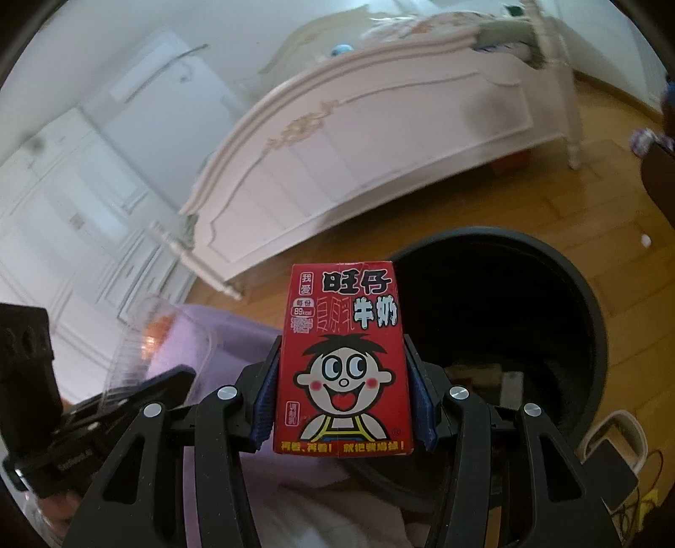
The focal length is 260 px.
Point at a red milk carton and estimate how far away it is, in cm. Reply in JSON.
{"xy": [343, 402], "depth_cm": 8.9}
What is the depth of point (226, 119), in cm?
237.4
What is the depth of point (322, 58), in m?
1.923
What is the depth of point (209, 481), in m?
0.045
